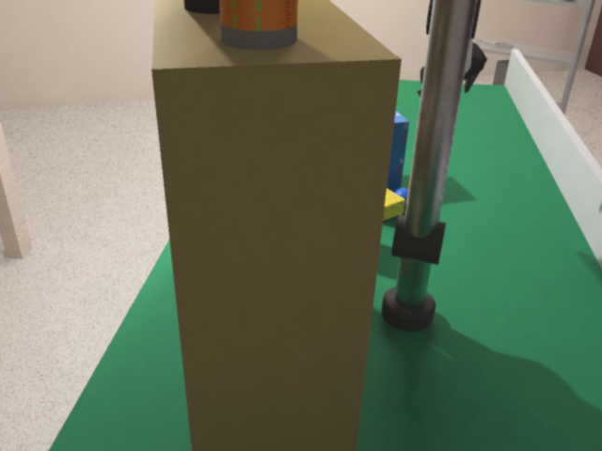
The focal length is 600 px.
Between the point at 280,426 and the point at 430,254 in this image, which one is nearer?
the point at 280,426

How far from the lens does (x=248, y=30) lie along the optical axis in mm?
467

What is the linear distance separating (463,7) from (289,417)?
1.672 feet

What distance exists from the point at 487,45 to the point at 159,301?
2199 millimetres

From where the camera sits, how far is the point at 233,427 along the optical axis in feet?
2.094

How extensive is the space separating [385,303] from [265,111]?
582 mm

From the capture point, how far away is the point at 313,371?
2.026 ft

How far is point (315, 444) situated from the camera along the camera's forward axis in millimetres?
680

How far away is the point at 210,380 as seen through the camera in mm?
595

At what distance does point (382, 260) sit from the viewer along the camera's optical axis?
3.723 ft

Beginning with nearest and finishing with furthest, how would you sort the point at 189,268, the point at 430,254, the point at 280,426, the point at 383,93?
the point at 383,93, the point at 189,268, the point at 280,426, the point at 430,254

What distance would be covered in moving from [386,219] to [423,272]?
0.336 m

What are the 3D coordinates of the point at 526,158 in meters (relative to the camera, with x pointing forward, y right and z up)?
(1.545, 0.577, 0.172)

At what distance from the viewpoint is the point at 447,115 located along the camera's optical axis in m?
0.780

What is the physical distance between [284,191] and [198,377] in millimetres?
220

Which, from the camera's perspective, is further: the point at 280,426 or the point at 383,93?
the point at 280,426

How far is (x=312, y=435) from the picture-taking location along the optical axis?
0.670 meters

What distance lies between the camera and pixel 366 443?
778 mm

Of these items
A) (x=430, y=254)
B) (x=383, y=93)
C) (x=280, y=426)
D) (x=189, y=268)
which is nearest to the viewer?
(x=383, y=93)

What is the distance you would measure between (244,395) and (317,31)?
366 mm

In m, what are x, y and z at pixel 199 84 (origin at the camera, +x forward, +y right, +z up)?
(0.438, -0.075, 0.104)

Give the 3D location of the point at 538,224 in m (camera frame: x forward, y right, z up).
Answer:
(1.266, 0.498, 0.003)
